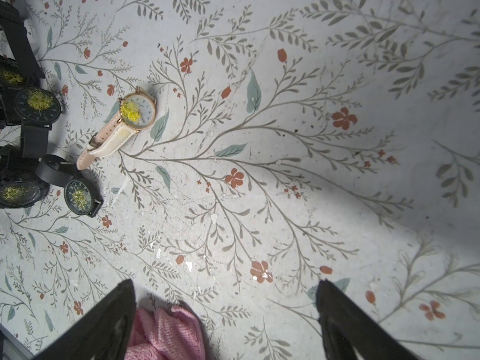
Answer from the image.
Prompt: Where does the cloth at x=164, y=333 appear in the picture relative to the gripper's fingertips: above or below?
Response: below

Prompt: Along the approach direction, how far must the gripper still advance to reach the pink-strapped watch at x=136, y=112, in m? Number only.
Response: 0.130

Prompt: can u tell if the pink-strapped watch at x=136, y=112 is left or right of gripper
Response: left

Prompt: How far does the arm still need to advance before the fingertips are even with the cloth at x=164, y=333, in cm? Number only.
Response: 4.2

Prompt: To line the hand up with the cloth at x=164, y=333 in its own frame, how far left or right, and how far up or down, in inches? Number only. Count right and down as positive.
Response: -2.3, 4.4

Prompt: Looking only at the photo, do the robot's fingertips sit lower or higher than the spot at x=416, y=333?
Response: higher

